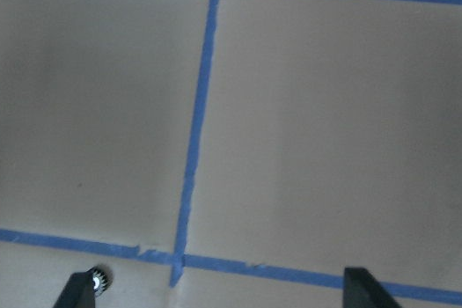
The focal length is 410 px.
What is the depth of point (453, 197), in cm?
32.0
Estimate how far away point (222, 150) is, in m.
0.34
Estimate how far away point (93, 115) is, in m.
0.36
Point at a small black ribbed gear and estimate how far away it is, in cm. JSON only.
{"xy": [100, 278], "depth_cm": 33.3}
